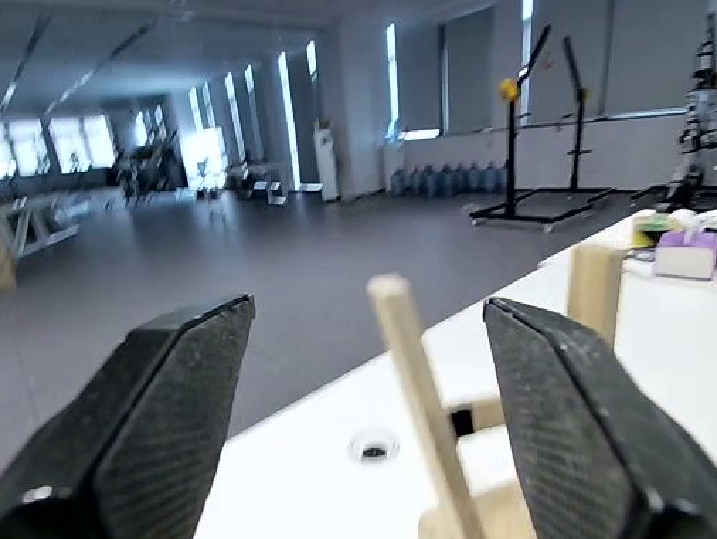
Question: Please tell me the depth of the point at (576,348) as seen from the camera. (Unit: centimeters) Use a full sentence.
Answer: The camera sees the point at (576,348) at a depth of 6.5 centimetres.

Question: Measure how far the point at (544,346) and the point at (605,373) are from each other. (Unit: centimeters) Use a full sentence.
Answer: The point at (544,346) and the point at (605,373) sit about 1.0 centimetres from each other.

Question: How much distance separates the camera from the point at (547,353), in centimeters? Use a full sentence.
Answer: The distance from the camera to the point at (547,353) is 6.7 centimetres.

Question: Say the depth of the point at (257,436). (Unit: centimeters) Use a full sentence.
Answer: The point at (257,436) has a depth from the camera of 49.8 centimetres.

